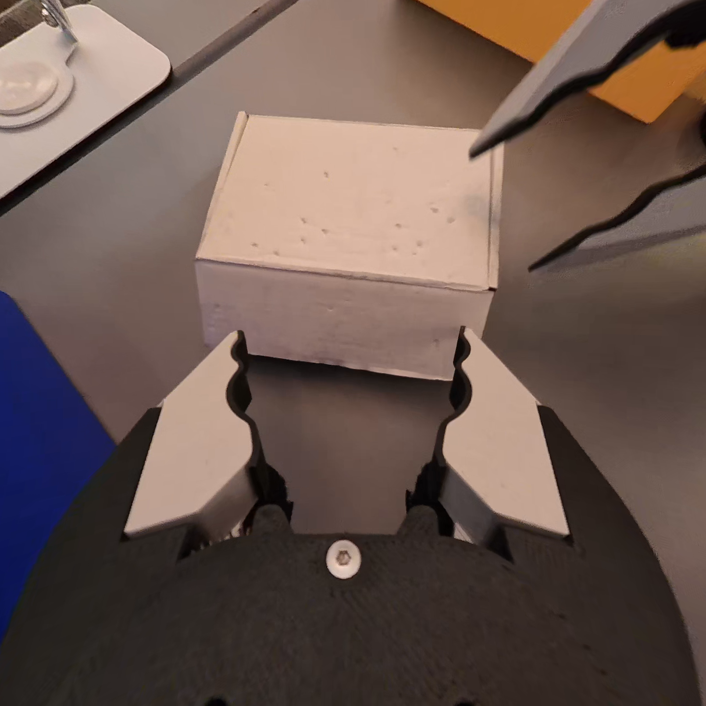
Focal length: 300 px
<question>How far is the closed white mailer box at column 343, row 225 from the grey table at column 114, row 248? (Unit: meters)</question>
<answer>Looks like 0.189 meters.</answer>
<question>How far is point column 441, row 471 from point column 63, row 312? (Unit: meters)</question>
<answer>Looks like 0.273 meters.</answer>
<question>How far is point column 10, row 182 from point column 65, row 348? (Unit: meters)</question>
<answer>Looks like 0.163 meters.</answer>
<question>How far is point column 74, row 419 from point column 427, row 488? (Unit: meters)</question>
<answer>Looks like 0.203 meters.</answer>
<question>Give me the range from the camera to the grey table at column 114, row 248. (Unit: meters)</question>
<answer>It's 0.224 meters away.</answer>
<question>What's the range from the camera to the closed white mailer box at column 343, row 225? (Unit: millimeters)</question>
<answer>I'd estimate 154 millimeters.</answer>
